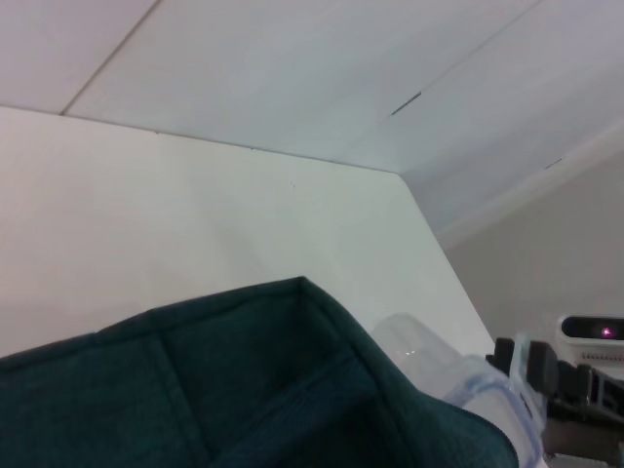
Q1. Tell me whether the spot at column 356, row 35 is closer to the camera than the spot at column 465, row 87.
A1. Yes

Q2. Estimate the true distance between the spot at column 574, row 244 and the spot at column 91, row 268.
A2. 139.5 cm

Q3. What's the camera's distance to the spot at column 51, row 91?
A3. 43.3 cm

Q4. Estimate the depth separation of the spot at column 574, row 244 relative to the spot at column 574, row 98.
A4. 58.7 cm

